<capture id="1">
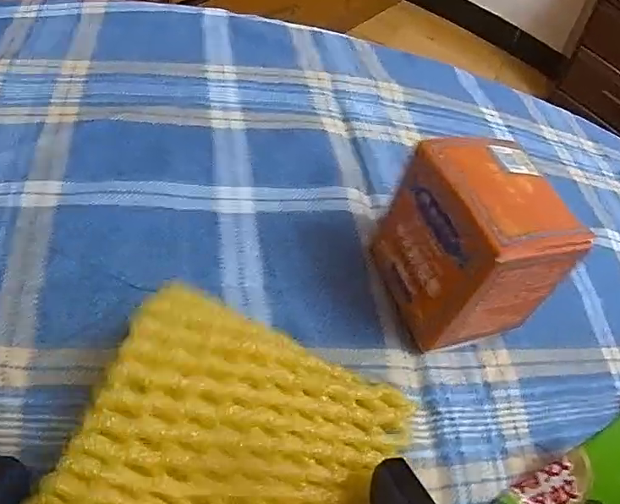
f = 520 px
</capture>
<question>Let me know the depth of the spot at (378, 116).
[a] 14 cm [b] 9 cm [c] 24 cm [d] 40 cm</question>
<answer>c</answer>
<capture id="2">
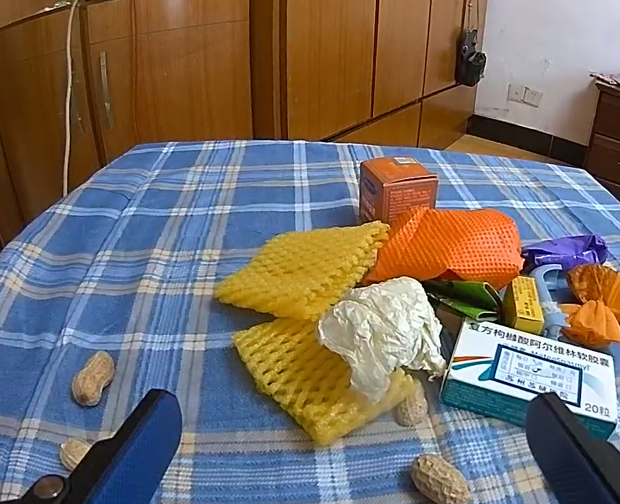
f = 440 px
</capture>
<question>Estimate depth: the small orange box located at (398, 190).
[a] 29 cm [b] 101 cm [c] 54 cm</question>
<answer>a</answer>
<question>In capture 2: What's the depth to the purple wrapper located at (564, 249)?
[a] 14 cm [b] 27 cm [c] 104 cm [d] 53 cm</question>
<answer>b</answer>
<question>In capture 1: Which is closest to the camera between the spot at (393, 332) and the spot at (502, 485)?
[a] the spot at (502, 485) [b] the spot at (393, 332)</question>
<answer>a</answer>
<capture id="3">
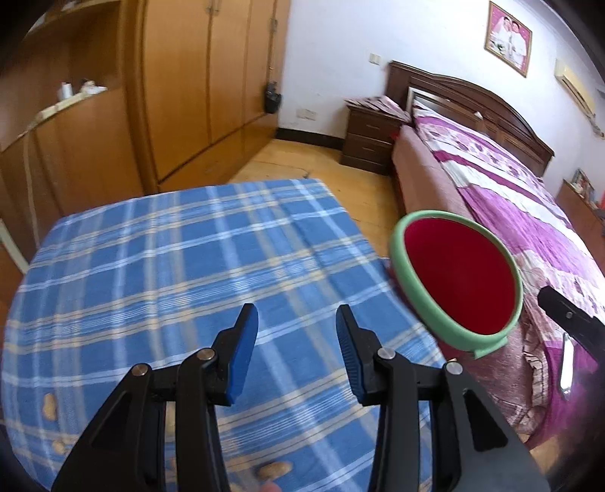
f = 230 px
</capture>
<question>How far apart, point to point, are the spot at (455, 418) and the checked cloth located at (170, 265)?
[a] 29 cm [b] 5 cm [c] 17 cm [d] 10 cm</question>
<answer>a</answer>
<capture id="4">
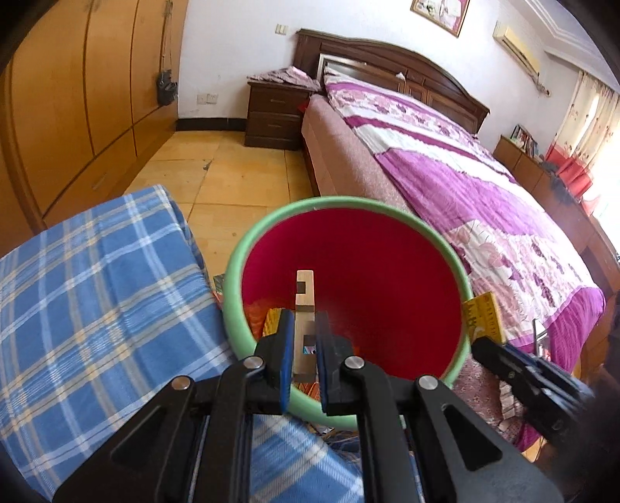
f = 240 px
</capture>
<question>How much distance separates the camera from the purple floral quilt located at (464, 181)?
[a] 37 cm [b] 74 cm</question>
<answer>b</answer>
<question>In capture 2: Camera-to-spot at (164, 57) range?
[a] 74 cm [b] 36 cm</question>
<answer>a</answer>
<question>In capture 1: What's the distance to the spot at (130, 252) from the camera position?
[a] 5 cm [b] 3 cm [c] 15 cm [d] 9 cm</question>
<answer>c</answer>
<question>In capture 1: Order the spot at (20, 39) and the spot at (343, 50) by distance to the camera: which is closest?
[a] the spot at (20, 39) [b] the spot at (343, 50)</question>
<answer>a</answer>
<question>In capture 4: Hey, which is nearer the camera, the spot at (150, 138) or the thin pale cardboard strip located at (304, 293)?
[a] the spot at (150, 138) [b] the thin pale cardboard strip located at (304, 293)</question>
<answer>b</answer>
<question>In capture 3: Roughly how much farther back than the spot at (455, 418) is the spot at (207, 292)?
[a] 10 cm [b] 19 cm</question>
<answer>b</answer>
